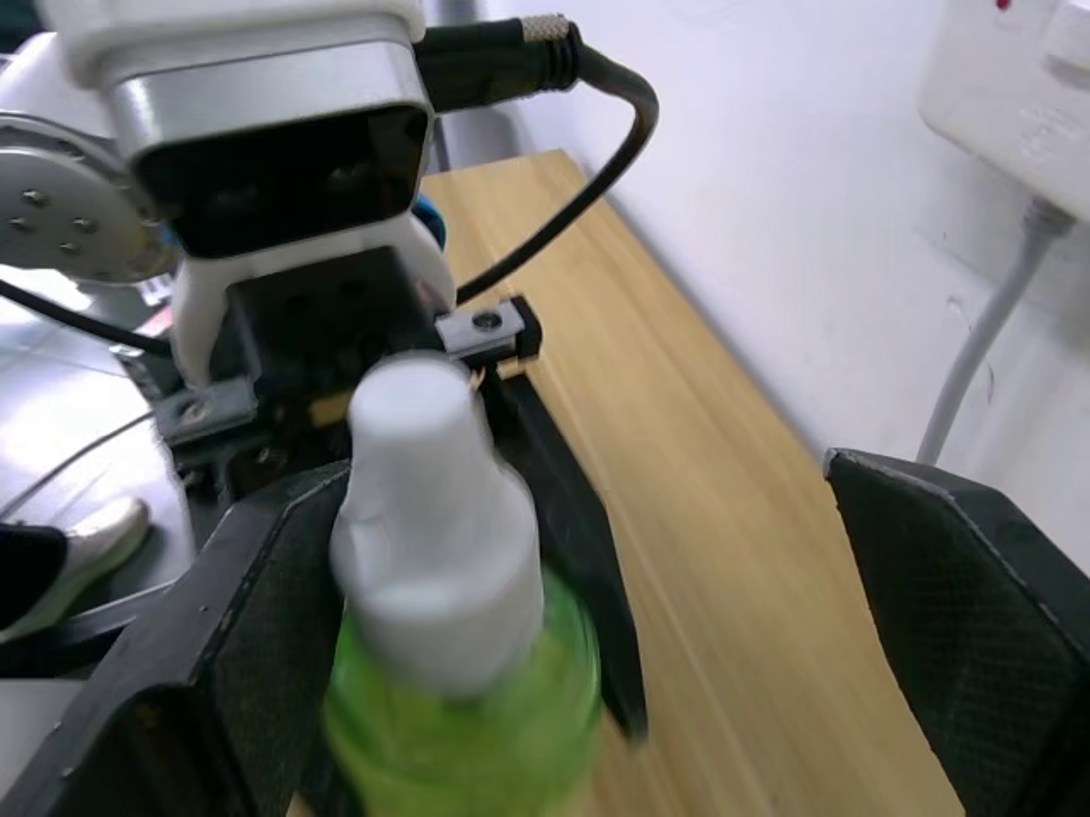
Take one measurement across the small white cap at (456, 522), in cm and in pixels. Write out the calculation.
Physical size ≈ 2.4 cm
Opposite edges: (332, 533), (534, 516)
Apparent size = √((534 - 332)² + (533 - 516)²) = 203 px
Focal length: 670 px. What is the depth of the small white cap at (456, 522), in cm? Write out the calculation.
Depth = focal length · physical size / apparent size = 670 · 2.4 / 203 = 7.9 cm
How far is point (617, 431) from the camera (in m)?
0.344
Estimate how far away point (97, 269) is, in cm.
19.0
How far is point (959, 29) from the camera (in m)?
0.173
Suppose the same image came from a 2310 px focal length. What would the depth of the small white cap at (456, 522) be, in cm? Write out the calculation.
Depth = focal length · physical size / apparent size = 2310 · 2.4 / 203 = 27.3 cm
